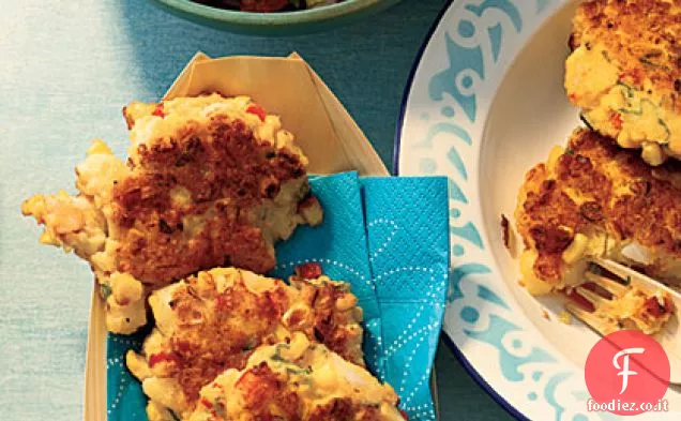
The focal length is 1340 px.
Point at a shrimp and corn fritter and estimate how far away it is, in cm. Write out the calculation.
Pixel: (180, 199)
Opposite edges: (43, 242), (300, 150)
Apparent span = √((300 - 43)² + (242 - 150)²) = 273 px
Actual span ≈ 10.0 cm
Distance = focal length × actual span / apparent span = 1340 × 10.0 / 273 = 49.1 cm
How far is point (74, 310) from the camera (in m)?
0.544
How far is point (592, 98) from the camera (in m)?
0.502
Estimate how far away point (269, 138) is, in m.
0.499
